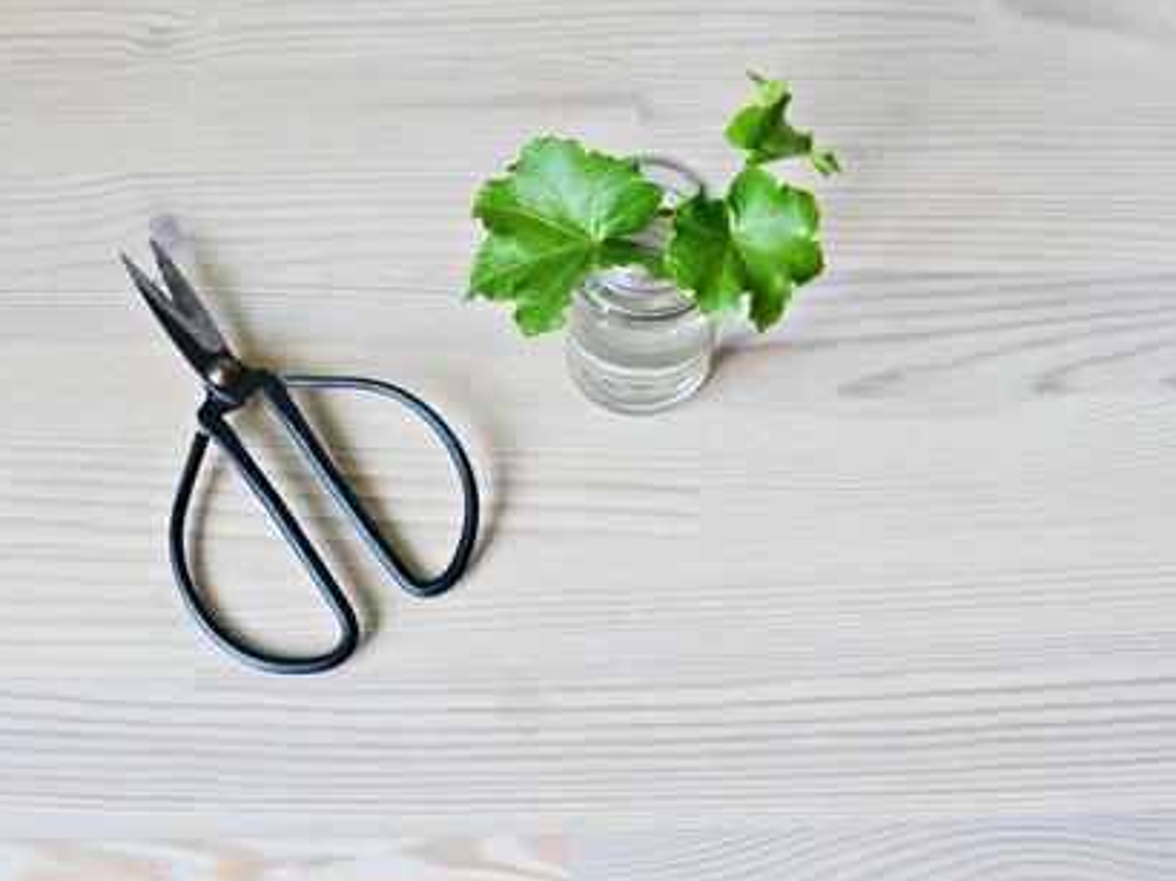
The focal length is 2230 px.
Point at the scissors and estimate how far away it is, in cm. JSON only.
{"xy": [305, 437], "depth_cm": 81.5}
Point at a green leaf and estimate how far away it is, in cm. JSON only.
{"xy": [560, 228], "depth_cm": 74.5}
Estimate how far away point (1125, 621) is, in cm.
82.4
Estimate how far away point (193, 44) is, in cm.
91.6
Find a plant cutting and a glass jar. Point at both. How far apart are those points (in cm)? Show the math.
Plant cutting: at (649, 251), depth ≈ 75.4 cm
Glass jar: at (641, 322), depth ≈ 79.5 cm
Difference across the image ≈ 2.4 cm
Depth difference = 79.5 − 75.4 = 4.1 cm
Total distance = √(difference across the image² + depth difference²) = √(2.4² + 4.1²) = 4.8 cm
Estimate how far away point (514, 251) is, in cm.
74.5
